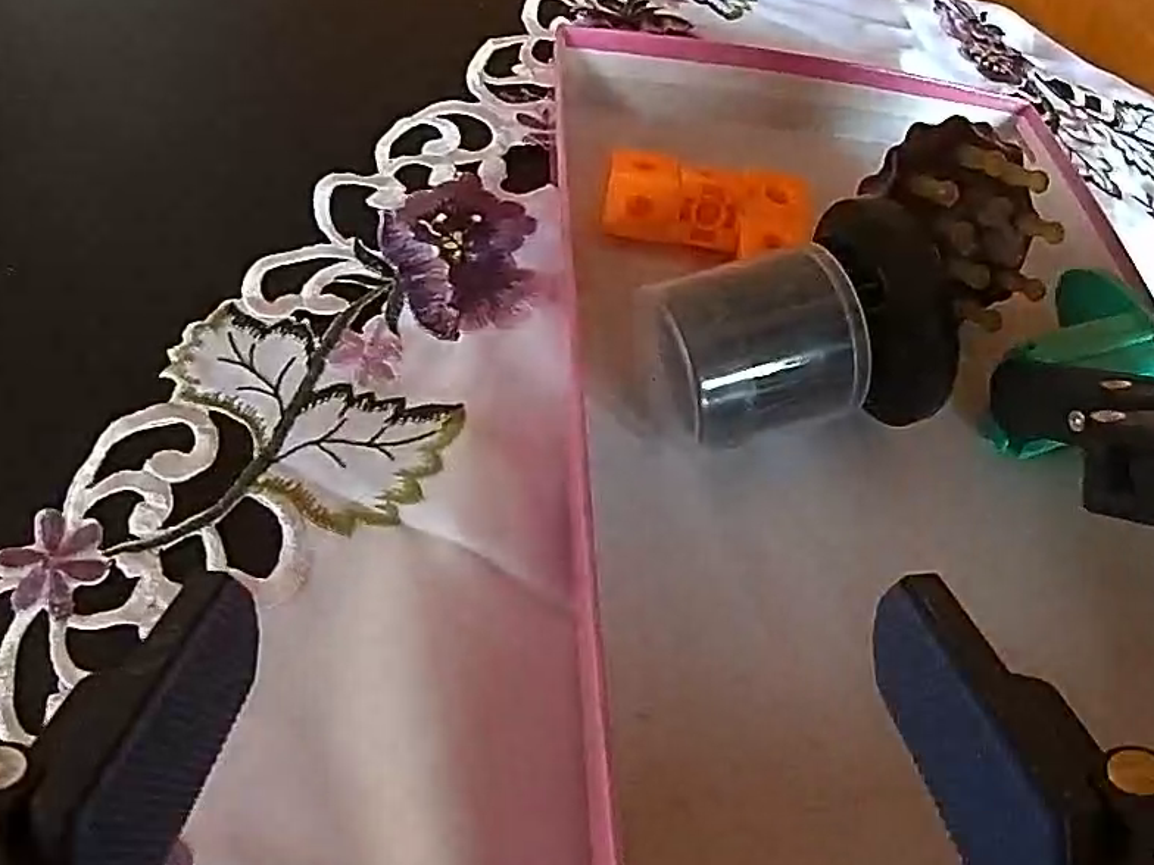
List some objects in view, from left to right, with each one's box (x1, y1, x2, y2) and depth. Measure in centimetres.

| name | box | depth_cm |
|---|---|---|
| orange plastic block | [602, 149, 684, 244] | 24.8 |
| clear plastic cup | [639, 244, 871, 447] | 19.2 |
| orange plastic block | [682, 166, 740, 256] | 24.9 |
| orange plastic block | [737, 171, 814, 259] | 24.9 |
| black round object | [814, 197, 960, 425] | 19.6 |
| brown spiky ball | [858, 116, 1064, 330] | 22.6 |

